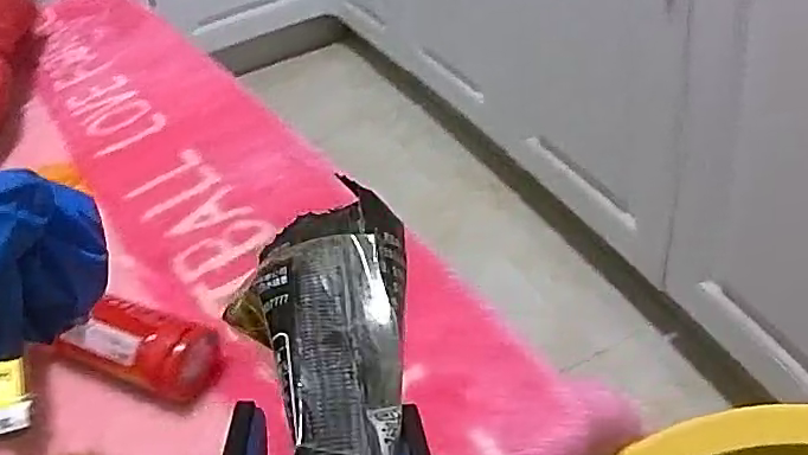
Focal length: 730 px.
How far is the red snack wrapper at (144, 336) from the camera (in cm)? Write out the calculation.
Real span ~ 3.2 cm
Endpoints: (125, 380), (156, 310)
Apparent span = sqrt((156 - 125)**2 + (380 - 310)**2) = 77 px
Depth = focal length * real span / apparent span = 730 * 3.2 / 77 = 30.3 cm
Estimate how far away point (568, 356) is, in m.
0.978
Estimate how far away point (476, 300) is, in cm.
30.8
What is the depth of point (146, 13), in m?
0.690
